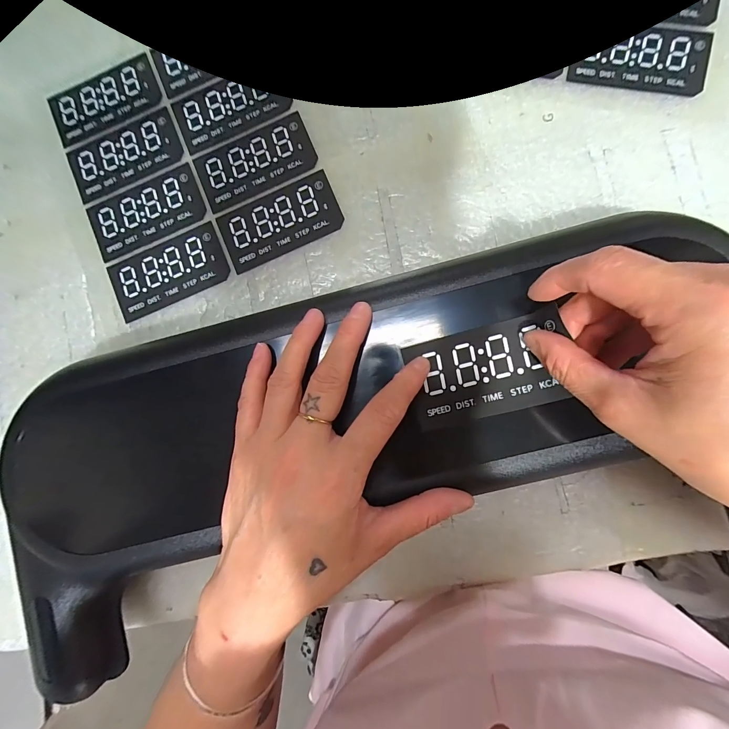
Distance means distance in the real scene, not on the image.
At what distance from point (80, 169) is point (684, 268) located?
1.310 ft

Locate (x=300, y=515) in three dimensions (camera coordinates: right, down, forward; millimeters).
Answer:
(-29, 69, 153)

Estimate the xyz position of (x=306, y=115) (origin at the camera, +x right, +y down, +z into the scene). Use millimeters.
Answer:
(-45, -195, 262)

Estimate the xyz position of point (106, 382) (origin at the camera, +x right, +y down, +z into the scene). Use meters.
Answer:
(-0.158, 0.011, 0.205)

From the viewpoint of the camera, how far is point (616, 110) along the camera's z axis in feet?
0.788

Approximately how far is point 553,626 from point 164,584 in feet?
0.873

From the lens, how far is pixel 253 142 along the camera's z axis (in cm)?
26.3

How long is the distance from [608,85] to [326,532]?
0.352 meters

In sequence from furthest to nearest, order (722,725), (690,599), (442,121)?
(690,599), (442,121), (722,725)

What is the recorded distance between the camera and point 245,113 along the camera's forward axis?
0.266 metres

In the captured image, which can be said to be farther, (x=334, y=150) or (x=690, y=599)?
(x=690, y=599)

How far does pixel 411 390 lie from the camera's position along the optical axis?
0.573 feet

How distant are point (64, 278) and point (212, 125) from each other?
0.172 metres

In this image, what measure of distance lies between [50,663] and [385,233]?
348mm

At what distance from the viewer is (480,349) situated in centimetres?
19.0

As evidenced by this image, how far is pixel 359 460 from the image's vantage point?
0.513 feet

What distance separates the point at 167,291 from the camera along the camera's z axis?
260mm

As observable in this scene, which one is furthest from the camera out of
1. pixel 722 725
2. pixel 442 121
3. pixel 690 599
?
pixel 690 599

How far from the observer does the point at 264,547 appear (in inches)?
6.12

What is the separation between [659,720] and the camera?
0.116 m

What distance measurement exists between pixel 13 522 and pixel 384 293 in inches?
10.90

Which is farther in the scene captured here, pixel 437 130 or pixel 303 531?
pixel 437 130

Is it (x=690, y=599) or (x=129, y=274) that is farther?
(x=690, y=599)
